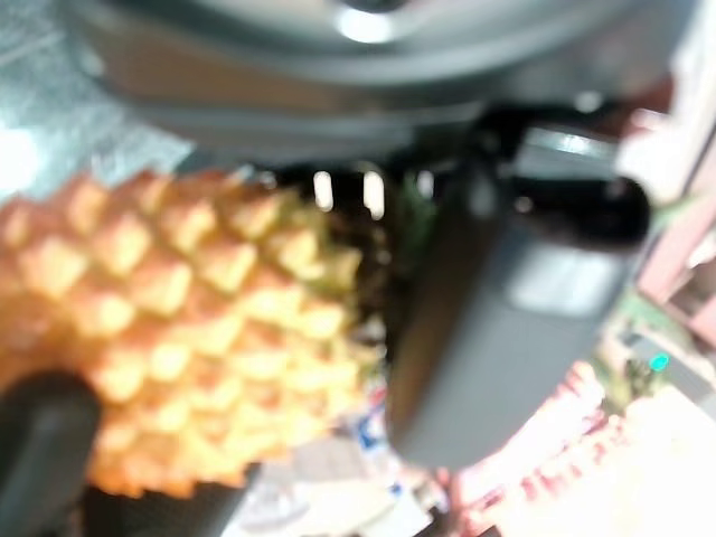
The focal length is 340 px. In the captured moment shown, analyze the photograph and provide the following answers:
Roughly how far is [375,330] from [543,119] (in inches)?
3.04

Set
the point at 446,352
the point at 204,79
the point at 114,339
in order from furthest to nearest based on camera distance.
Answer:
the point at 114,339 → the point at 446,352 → the point at 204,79

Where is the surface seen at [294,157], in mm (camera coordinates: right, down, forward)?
(-17, -26, 71)

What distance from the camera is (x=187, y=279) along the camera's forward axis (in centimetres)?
9.9

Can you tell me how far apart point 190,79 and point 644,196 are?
79 mm

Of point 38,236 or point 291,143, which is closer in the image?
point 291,143

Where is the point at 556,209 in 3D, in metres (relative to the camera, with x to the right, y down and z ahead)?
(0.031, -0.012, 0.057)

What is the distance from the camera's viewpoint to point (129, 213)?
0.099 metres

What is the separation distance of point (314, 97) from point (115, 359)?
95mm

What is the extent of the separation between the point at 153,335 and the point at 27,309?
1.43 inches

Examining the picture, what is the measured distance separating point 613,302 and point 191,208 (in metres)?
0.108

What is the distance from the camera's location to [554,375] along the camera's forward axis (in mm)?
70

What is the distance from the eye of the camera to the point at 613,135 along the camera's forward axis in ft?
0.187

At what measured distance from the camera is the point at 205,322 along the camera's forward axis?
0.101 metres

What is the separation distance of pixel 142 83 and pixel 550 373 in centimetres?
8.8

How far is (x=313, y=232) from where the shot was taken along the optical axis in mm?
105

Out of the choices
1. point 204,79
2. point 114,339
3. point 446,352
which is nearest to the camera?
point 204,79

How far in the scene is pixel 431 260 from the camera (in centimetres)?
7.3

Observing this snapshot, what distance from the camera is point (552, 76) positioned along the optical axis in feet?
0.166

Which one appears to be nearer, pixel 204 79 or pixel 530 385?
pixel 204 79

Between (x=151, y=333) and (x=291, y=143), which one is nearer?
(x=291, y=143)

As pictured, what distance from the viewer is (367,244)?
0.109 m

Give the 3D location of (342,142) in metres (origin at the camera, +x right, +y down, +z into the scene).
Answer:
(-0.007, -0.028, 0.068)
